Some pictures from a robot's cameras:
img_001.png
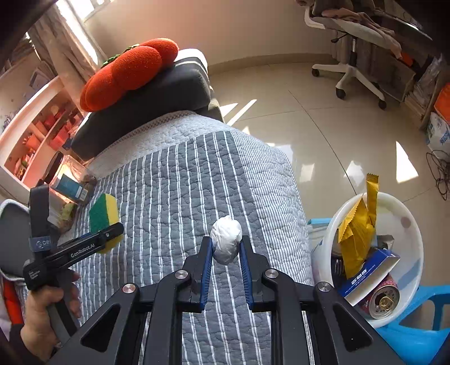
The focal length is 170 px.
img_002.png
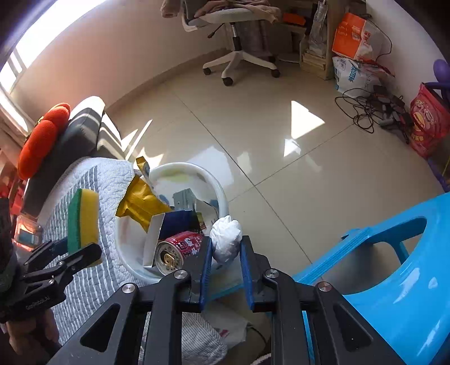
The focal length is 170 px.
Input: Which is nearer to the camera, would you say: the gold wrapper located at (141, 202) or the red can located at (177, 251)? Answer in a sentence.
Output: The red can is closer.
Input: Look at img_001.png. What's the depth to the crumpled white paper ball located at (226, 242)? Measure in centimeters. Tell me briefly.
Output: Estimated at 12.3 cm.
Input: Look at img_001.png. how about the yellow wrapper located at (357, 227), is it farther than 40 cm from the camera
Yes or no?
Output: No
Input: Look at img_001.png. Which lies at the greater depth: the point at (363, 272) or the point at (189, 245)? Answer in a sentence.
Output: That's the point at (189, 245).
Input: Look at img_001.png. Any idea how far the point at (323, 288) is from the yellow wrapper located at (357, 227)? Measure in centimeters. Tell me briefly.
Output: ~15.9 cm
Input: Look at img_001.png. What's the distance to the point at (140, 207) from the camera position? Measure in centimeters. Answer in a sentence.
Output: It's 31.6 cm away.
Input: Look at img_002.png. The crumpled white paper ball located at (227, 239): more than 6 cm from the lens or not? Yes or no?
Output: Yes
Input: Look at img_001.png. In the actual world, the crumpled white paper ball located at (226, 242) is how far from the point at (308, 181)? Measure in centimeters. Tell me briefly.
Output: About 52.3 cm, straight-line.
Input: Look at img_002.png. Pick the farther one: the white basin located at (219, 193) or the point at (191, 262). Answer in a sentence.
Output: The white basin located at (219, 193) is further away.
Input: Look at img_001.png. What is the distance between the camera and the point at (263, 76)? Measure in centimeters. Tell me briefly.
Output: 97.1 cm.
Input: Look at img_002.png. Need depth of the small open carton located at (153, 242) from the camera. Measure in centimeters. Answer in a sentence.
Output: The small open carton located at (153, 242) sits about 21.7 cm away.
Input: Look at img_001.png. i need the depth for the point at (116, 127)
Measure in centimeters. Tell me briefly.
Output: Estimated at 43.7 cm.
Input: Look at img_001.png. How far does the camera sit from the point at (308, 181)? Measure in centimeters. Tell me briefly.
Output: Roughly 55.2 cm.
